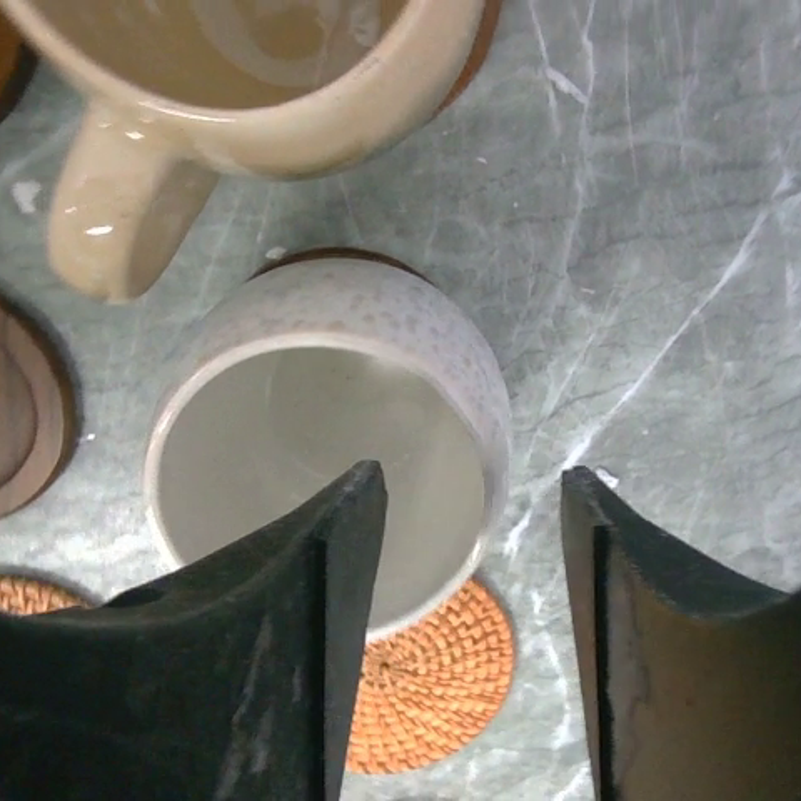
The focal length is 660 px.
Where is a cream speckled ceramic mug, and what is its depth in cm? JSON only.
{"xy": [336, 362], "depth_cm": 22.7}
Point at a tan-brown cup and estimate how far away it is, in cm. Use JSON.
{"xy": [297, 120], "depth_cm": 12.2}
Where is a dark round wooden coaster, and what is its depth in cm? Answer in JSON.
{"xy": [12, 404], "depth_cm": 21.5}
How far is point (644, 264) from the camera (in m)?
0.24
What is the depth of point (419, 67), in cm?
12.9
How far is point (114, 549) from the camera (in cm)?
24.1
